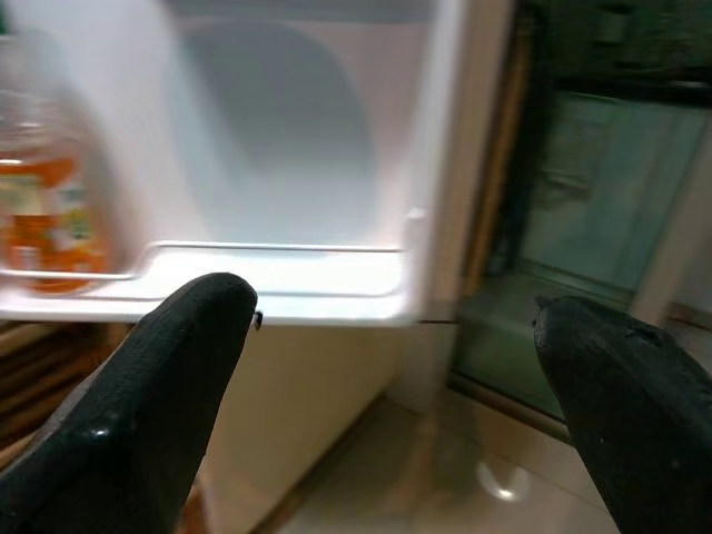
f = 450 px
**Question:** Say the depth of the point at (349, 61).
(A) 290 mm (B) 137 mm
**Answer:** (A)

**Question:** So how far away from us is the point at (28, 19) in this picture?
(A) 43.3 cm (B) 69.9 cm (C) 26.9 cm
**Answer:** (C)

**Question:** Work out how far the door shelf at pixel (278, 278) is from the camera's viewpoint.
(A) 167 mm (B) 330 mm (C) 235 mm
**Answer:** (B)

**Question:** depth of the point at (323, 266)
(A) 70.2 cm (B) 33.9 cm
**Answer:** (B)

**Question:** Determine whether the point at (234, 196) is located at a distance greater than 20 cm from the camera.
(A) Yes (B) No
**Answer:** (A)

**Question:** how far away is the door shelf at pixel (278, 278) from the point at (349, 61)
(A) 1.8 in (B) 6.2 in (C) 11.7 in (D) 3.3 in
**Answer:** (B)

